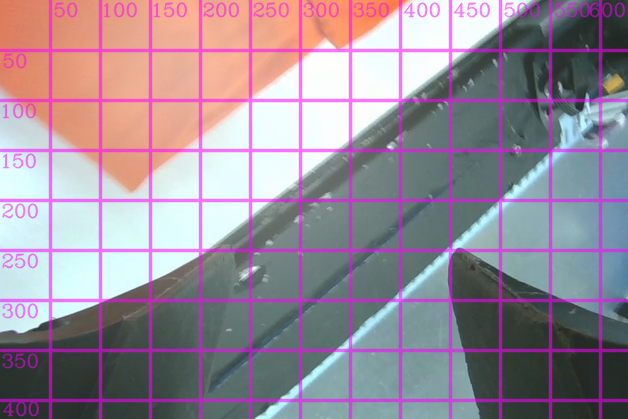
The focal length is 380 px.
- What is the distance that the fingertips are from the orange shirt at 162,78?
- Approximately 10.5 cm.
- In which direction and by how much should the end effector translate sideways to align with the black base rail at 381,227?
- Right by 3.2 cm.
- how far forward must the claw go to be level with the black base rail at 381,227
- Approximately 8.6 cm.
